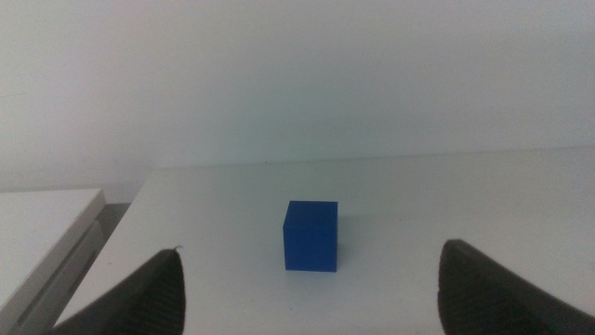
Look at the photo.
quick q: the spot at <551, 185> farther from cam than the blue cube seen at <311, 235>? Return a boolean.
True

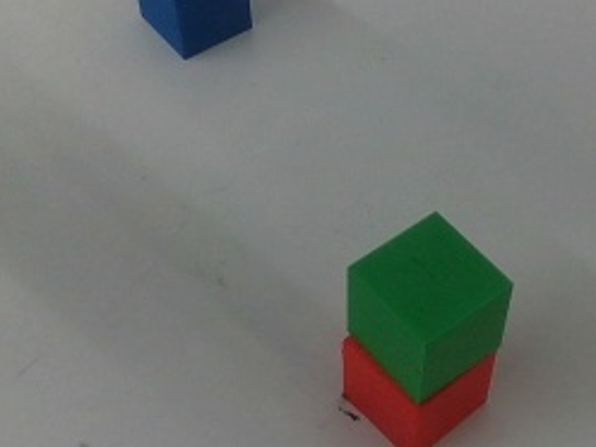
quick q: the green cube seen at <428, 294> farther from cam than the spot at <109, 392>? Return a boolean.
False

